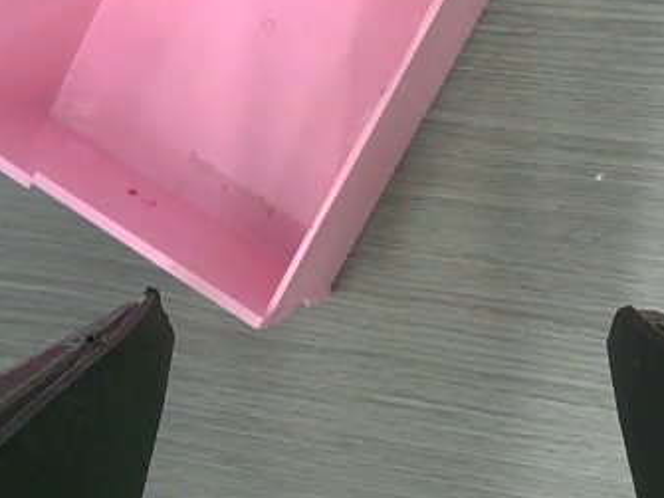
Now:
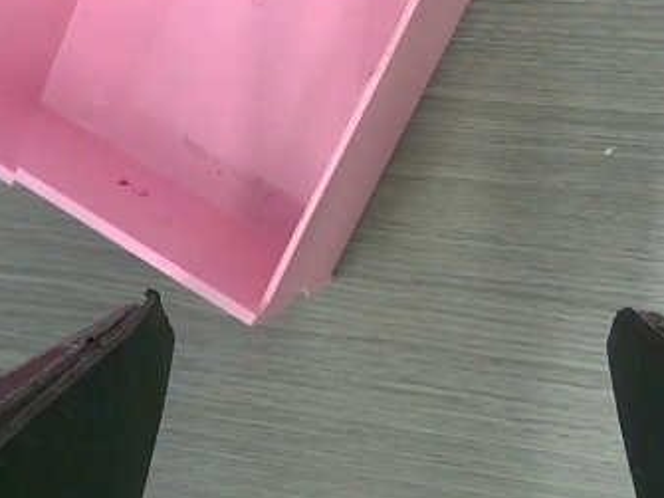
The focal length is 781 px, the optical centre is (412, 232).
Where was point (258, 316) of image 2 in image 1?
[265, 321]
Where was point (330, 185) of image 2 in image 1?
[338, 197]
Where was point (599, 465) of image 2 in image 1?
[584, 479]
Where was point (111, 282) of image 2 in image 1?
[111, 292]
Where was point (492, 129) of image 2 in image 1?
[489, 154]
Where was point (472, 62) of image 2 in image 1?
[471, 89]
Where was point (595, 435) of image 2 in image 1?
[581, 450]
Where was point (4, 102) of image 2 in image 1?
[17, 112]
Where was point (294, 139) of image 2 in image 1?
[298, 158]
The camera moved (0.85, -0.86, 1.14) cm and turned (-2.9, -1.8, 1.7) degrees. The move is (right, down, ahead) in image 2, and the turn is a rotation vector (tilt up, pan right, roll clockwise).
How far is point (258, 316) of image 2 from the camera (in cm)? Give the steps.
Same point in image 1: (265, 321)
Lens distortion: small
Corrected for the turn = (265, 321) rotated by (2.9, 1.8, -1.7) degrees = (293, 285)
Parallax in x = 293 − 258 = 35 px
Pixels from centre = 293 − 412 = -119 px
Depth = (focal length × move right − pixels from centre × move ahead) ÷ parallax = (781 × 0.85 − (-119) × 1.14) ÷ 35 = (663.85 − (-135.66)) ÷ 35 = 799.51 ÷ 35 = 22.8 cm
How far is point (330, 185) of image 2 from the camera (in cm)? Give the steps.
Same point in image 1: (338, 197)
Lens distortion: small
Corrected for the turn = (338, 197) rotated by (2.9, 1.8, -1.7) degrees = (361, 159)
Parallax in x = 361 − 330 = 31 px
Pixels from centre = 361 − 412 = -51 px
Depth = (focal length × move right − pixels from centre × move ahead) ÷ parallax = (781 × 0.85 − (-51) × 1.14) ÷ 31 = (663.85 − (-58.14)) ÷ 31 = 721.99 ÷ 31 = 23.3 cm
